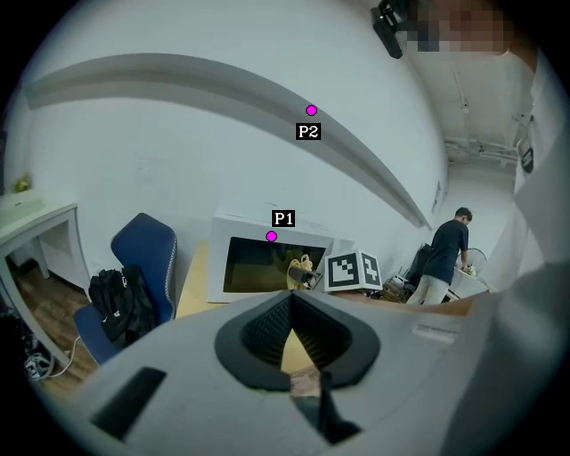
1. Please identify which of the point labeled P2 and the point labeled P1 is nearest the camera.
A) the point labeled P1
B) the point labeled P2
A
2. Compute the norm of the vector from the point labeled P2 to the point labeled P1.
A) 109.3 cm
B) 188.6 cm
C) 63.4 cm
C
